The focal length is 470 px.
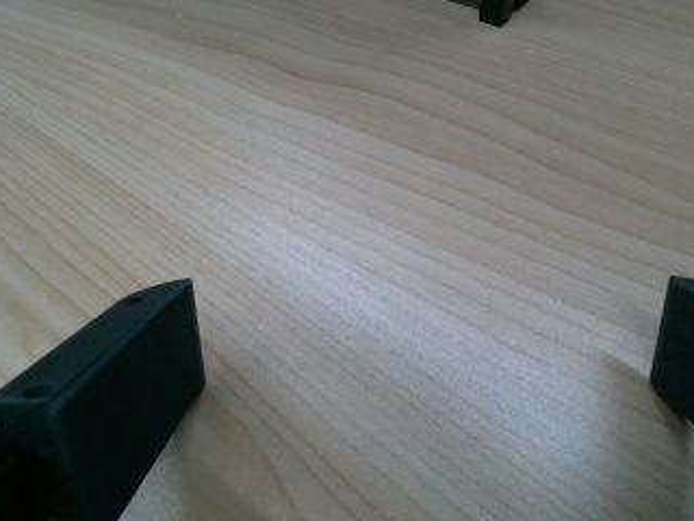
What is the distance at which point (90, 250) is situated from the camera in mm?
139

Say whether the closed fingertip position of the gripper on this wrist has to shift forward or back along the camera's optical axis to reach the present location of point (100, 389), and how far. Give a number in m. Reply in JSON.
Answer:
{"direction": "back", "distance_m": 0.048}

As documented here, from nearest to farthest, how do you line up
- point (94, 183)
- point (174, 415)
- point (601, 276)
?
1. point (174, 415)
2. point (601, 276)
3. point (94, 183)

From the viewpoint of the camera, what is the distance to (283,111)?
0.17 m

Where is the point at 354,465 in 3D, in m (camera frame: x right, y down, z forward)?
(0.002, 0.044, 0.100)

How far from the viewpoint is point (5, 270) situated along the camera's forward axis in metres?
0.14

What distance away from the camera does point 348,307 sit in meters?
0.12

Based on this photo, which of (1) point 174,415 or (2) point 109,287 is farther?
(2) point 109,287

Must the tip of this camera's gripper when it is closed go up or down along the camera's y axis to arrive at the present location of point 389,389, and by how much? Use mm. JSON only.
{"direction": "down", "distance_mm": 24}

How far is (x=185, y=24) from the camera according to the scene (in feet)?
0.71

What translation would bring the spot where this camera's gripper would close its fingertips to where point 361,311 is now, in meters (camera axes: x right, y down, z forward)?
(-0.013, 0.007, 0.011)

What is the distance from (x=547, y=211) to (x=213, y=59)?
0.15 meters

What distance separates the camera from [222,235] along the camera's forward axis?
14.0 cm

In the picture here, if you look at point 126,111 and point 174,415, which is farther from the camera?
point 126,111

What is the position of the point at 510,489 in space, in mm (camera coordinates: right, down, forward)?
(34, 48, 95)

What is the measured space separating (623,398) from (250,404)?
0.283 feet

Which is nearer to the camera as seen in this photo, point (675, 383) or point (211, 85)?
point (675, 383)

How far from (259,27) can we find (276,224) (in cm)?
11.9

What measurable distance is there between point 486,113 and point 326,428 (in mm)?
125

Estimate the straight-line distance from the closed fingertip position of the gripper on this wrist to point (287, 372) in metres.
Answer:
0.04

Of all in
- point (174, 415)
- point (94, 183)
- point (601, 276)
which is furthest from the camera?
point (94, 183)

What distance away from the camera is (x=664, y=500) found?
92mm

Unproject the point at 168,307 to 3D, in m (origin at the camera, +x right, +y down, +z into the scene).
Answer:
(-0.029, 0.008, 0.079)

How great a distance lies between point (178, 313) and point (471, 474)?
67 mm

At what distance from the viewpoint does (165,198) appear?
0.493 ft

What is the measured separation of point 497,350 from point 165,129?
0.13 m

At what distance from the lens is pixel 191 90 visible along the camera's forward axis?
185 millimetres
